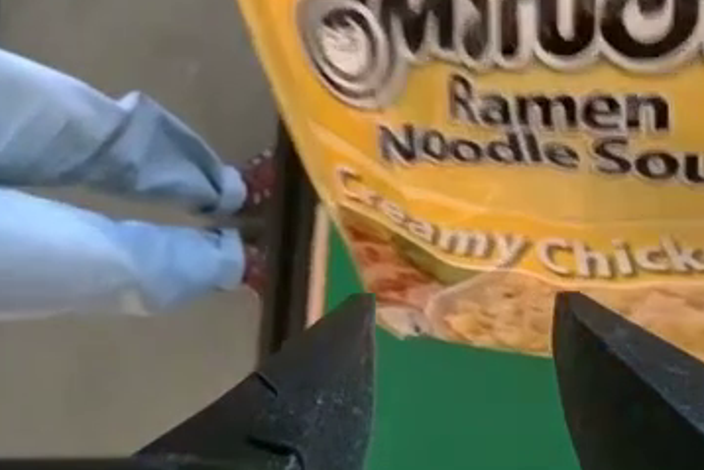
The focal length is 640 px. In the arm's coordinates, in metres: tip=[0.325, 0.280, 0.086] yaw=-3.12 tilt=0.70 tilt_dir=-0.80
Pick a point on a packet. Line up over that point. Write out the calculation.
Packet: pixel (661, 117)
Going straight down, the gripper lands at: (604, 323)
Error right in the image ≈ 0.029 m
Error up in the image ≈ 0.035 m
Image right, in the arm's axes = (cos(yaw), sin(yaw)) = (cos(-3.12), sin(-3.12)) = (-1.000, -0.022)
Image up, in the arm's axes = (-sin(yaw), cos(yaw)) = (0.022, -1.000)
Move = error right * image right + error up * image up = 0.029 * (-1.000, -0.022) + 0.035 * (0.022, -1.000) = (-0.028, -0.036) m
Goal = tip + move = (0.325, 0.280) + (-0.028, -0.036) = (0.297, 0.244) m
Distance to move = sqrt((-0.028)^2 + (-0.036)^2) = 0.046 m
Lined up to begin with (within 0.02 m)? 0.046 >= 0.02, so no
